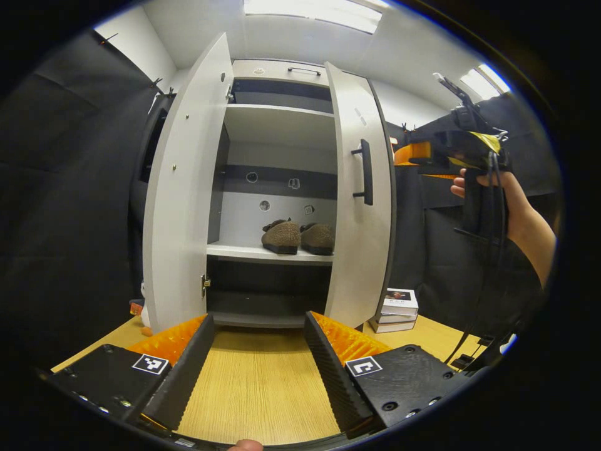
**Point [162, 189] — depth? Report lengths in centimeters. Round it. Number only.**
20

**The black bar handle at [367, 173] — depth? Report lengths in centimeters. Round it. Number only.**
38

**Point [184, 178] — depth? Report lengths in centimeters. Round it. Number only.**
27

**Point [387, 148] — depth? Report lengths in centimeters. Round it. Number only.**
52

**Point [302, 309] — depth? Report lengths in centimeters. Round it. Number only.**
59

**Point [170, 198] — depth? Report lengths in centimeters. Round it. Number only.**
23

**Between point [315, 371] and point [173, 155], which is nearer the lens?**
point [173, 155]

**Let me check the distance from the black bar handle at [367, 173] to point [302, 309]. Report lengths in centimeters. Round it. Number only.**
48

